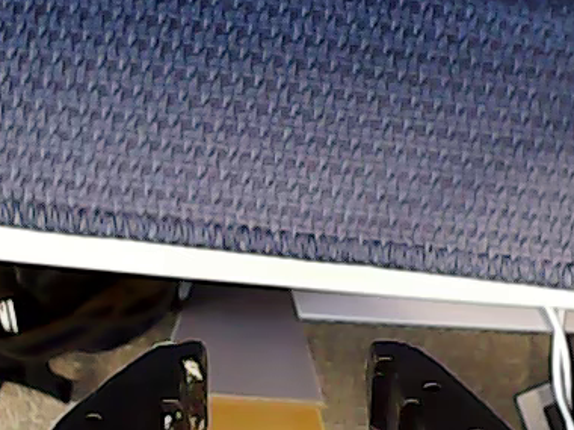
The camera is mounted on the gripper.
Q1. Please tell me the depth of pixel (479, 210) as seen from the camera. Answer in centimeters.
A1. 28.8 centimeters

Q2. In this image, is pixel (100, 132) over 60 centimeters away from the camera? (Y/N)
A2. N

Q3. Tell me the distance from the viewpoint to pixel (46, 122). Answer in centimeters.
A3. 28.1 centimeters

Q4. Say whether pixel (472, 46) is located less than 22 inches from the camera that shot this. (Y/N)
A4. Y

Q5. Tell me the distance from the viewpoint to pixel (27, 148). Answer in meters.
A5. 0.282 meters

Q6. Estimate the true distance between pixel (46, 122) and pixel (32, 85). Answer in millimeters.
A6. 11 millimeters

